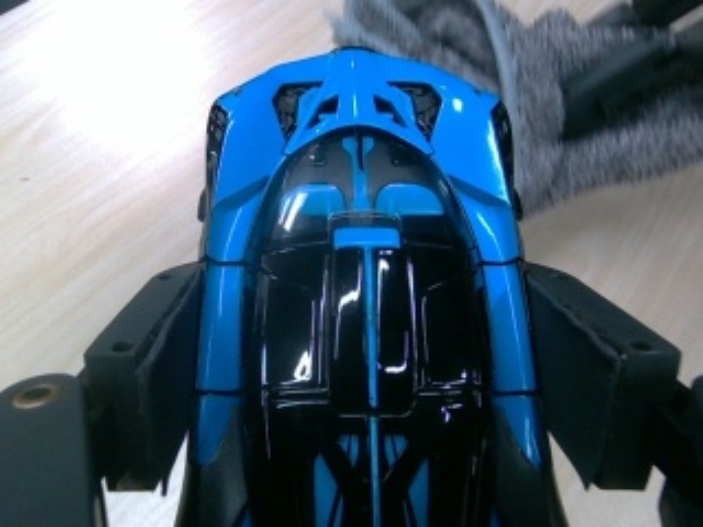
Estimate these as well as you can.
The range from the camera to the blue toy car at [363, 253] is 0.081 metres.
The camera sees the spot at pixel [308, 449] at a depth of 0.076 metres.
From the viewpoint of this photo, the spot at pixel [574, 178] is 0.181 metres away.
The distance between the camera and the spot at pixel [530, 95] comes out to 0.165 metres.
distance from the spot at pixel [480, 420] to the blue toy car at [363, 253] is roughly 0.033 metres
